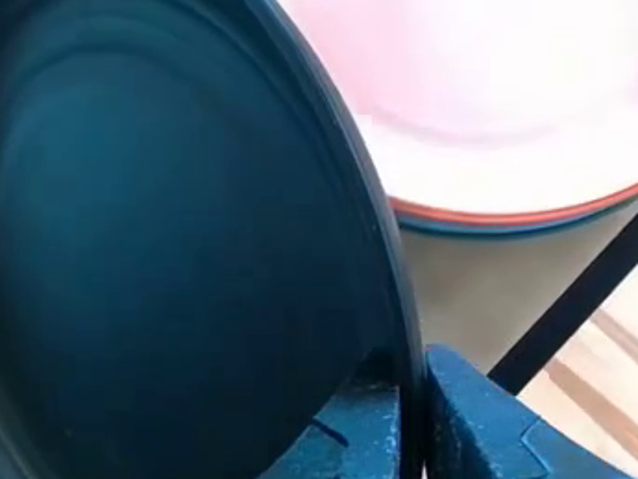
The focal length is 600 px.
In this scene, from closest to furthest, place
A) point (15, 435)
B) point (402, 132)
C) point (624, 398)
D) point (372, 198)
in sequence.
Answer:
point (372, 198) < point (15, 435) < point (402, 132) < point (624, 398)

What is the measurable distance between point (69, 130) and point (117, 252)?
0.034m

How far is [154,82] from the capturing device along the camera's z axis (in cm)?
13.9

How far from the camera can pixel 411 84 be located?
0.684ft

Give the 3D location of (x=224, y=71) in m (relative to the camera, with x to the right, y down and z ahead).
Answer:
(-0.019, -0.034, 0.126)

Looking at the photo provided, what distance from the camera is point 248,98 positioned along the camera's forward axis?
124 millimetres

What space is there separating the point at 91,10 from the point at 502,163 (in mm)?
125

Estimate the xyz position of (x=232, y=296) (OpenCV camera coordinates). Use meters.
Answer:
(-0.019, 0.013, 0.136)

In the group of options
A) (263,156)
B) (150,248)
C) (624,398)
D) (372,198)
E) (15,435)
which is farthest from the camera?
(624,398)

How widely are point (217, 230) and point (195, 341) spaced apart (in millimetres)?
28

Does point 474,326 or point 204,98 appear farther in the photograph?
point 474,326

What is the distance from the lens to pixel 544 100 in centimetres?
20.2

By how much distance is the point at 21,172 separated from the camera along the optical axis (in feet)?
0.556

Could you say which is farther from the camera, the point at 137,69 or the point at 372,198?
the point at 137,69

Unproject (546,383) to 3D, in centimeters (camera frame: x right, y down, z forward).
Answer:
(13.6, 8.6, 34.7)

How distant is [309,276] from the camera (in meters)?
0.123

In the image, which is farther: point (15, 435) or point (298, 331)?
point (15, 435)

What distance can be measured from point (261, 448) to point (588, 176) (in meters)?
0.130

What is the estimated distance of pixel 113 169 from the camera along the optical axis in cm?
15.1

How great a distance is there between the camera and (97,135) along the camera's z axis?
0.500ft

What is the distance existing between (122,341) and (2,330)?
4.7cm

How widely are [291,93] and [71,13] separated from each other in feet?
0.217

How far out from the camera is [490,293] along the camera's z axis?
347 mm
